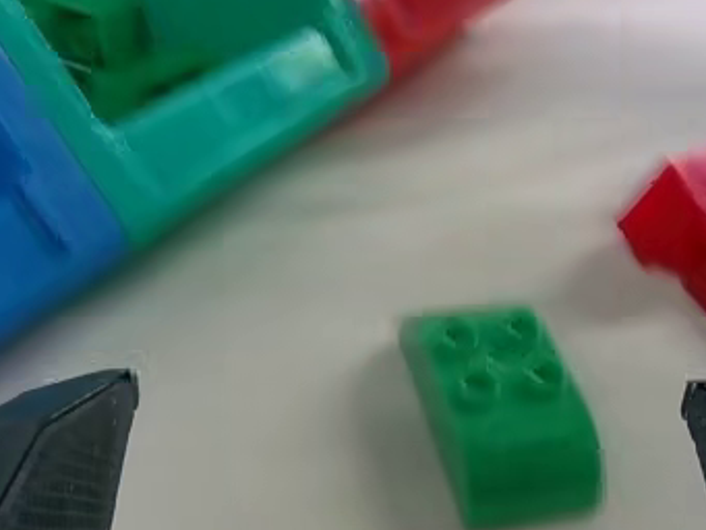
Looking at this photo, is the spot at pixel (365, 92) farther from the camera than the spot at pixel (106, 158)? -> yes
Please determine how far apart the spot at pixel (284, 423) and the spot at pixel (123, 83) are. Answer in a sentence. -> A straight line from the spot at pixel (284, 423) to the spot at pixel (123, 83) would be 15.6 cm long.
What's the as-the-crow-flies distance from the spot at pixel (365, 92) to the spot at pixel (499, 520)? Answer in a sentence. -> The segment joining the spot at pixel (365, 92) and the spot at pixel (499, 520) has a length of 15.5 cm.
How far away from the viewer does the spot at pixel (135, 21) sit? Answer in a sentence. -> The spot at pixel (135, 21) lies at roughly 31.5 cm from the camera.
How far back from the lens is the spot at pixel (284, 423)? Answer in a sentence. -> The spot at pixel (284, 423) lies at roughly 18.8 cm from the camera.
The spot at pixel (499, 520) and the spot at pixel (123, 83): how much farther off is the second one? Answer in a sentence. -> The camera's distance to the spot at pixel (123, 83) is greater than its distance to the spot at pixel (499, 520) by 12.7 cm.
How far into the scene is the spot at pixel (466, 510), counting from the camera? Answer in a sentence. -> In this image, the depth of the spot at pixel (466, 510) is roughly 16.3 cm.
